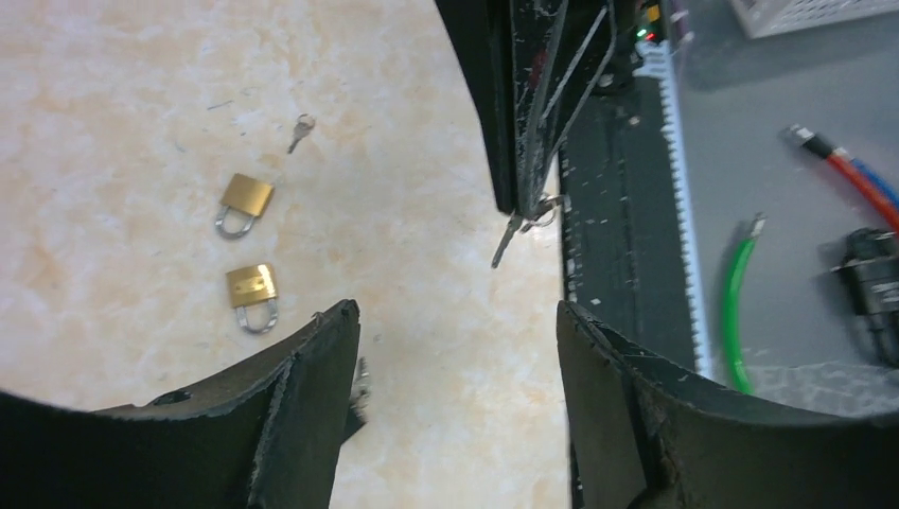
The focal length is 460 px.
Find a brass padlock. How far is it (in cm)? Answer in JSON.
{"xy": [248, 193], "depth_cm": 40.6}
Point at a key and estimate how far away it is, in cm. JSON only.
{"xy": [516, 220], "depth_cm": 17.6}
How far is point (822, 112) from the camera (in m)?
0.505
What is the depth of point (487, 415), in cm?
38.9
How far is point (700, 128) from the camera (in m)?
0.482
